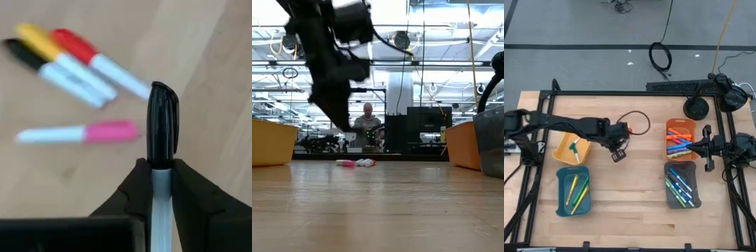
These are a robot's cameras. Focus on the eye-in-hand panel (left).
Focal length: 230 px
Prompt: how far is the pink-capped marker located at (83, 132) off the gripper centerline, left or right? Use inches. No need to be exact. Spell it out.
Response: Two inches to the left

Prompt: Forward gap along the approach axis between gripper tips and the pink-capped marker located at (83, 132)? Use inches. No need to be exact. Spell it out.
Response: Two inches

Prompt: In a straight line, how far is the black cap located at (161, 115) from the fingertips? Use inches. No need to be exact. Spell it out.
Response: One inch

